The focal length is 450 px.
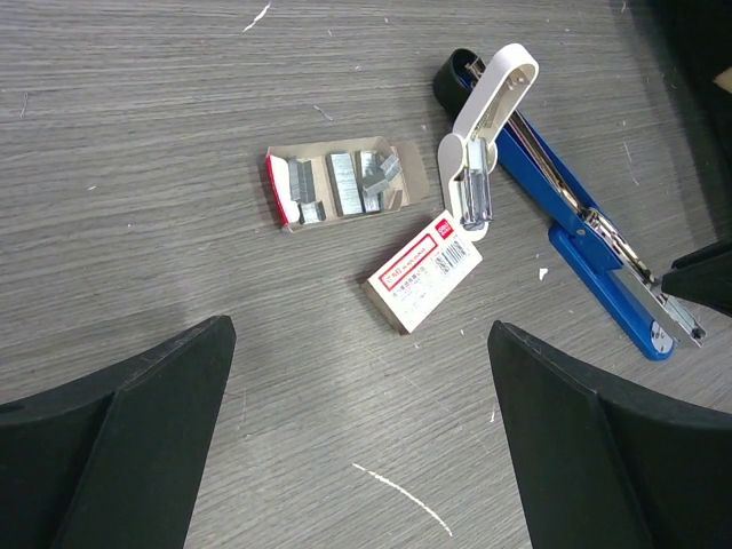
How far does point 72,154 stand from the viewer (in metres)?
0.196

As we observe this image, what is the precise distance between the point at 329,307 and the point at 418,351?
61 millimetres

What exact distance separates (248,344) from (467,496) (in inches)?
6.32

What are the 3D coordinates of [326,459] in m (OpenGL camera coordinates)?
(-0.021, -0.095, -0.231)

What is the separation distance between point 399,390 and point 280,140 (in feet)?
0.502

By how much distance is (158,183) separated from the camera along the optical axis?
0.211m

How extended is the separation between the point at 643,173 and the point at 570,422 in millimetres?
371

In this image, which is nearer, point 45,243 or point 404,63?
point 45,243

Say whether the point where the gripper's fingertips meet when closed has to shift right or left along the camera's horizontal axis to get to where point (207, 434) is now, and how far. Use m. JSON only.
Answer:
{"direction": "left", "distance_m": 0.043}

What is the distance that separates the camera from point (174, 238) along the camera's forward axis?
0.692ft

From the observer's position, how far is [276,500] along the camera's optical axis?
0.218 metres

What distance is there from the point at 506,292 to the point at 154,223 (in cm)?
21.4

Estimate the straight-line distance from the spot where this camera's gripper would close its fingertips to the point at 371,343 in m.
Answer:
0.103

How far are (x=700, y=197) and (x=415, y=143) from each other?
31.7 centimetres

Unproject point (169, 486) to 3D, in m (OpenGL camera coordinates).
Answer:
(-0.045, -0.049, -0.103)

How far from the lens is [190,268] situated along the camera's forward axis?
213 mm

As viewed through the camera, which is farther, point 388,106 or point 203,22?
point 388,106

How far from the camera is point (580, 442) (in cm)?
8.7

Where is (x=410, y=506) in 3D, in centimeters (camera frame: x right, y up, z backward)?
(2.4, -12.8, -25.0)

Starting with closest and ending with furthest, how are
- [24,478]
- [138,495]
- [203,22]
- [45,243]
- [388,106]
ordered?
[24,478] < [138,495] < [45,243] < [203,22] < [388,106]

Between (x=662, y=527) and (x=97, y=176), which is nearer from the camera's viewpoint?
(x=662, y=527)

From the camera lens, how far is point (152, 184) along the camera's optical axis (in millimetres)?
209

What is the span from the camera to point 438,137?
0.287 m

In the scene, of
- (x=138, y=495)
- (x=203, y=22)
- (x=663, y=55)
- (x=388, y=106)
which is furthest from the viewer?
(x=663, y=55)

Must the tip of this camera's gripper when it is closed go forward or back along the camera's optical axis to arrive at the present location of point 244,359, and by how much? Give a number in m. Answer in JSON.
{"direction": "forward", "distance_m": 0.069}

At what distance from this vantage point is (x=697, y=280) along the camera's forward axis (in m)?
0.283

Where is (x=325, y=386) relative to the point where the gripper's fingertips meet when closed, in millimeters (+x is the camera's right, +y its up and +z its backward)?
(-19, -41, -86)
